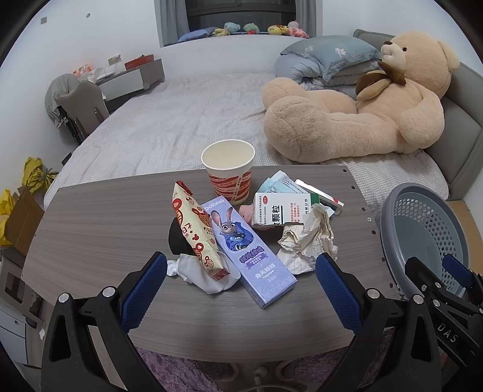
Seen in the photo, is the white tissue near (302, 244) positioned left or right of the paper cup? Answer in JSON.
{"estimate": "right"}
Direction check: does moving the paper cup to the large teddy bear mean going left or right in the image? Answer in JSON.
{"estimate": "right"}
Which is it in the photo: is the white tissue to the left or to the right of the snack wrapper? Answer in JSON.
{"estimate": "right"}
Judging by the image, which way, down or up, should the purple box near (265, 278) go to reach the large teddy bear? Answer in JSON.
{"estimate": "up"}
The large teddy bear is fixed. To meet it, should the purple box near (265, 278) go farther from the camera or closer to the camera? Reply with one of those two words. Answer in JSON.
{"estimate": "farther"}
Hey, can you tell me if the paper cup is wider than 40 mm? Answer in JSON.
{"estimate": true}
